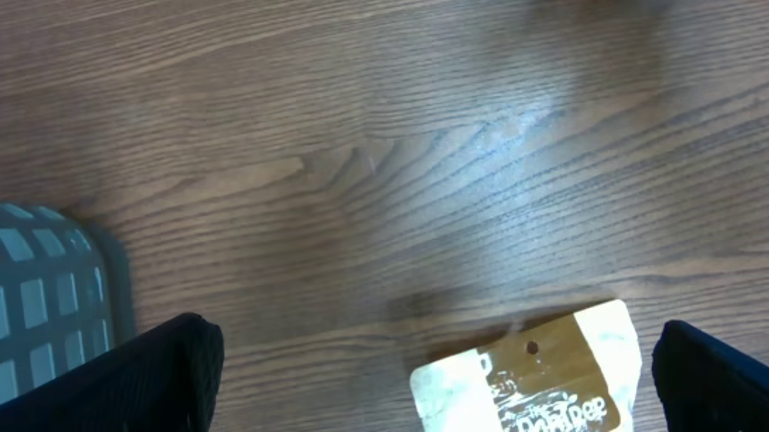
Q1. Pushed sideways the long way to the frame's border, which border does the grey basket at (57, 312) hit, right or left?
A1. right

Q2. Which edge of the photo, left or right, is the grey basket at (57, 312) nearer to?
A2. left

